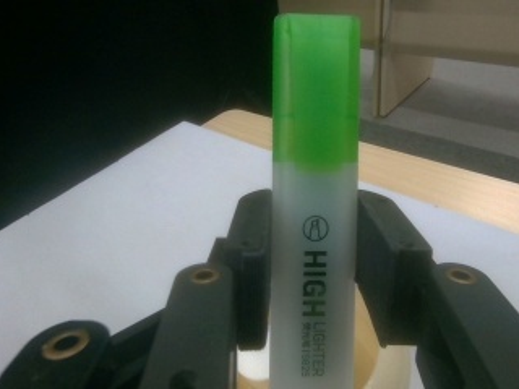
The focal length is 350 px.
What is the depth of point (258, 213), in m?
0.086
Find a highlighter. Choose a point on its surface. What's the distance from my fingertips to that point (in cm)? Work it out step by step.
Where the fingertips would meet: pixel (309, 221), depth ≈ 11.2 cm
Highlighter: pixel (317, 38), depth ≈ 8.0 cm
Ahead = object depth - fingertip depth = 8.0 - 11.2 = -3.2 cm
Right of the fingertips ≈ -0.1 cm
Down from the fingertips ≈ -4.4 cm
Total distance = √(ahead² + right² + down²) = √((-3.2)² + (-0.1)² + (-4.4)²) = 5.4 cm
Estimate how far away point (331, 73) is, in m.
0.081
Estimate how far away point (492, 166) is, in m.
1.402
